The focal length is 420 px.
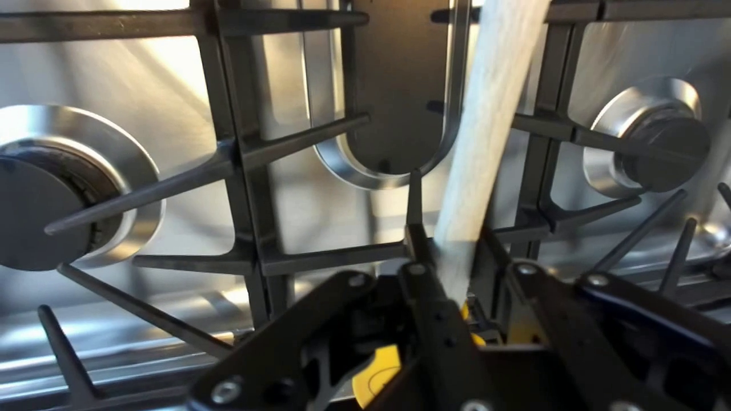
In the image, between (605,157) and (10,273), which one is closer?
(10,273)

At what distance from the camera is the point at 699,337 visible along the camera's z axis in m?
0.096

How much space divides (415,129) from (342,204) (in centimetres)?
8.9

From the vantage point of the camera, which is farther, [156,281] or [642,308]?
[156,281]

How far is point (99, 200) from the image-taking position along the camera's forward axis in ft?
0.895

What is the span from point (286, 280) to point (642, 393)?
0.270 metres

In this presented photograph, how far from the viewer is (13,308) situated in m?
0.323

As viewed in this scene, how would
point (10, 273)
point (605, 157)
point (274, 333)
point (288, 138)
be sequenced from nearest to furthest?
point (274, 333) → point (288, 138) → point (10, 273) → point (605, 157)

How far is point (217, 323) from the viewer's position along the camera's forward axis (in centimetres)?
36.8

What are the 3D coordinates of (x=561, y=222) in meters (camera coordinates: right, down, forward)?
(0.146, 0.011, 0.317)

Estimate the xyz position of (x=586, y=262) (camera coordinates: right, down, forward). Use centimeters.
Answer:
(22.8, 5.8, 43.7)

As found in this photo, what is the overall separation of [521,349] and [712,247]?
481mm

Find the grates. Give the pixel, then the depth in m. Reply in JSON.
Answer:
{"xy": [246, 199], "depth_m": 0.276}

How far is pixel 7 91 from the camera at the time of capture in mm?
260

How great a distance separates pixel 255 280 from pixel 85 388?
0.435 feet

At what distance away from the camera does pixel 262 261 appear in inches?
11.03

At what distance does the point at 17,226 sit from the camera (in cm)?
26.4

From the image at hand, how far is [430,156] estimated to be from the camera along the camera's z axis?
324 millimetres
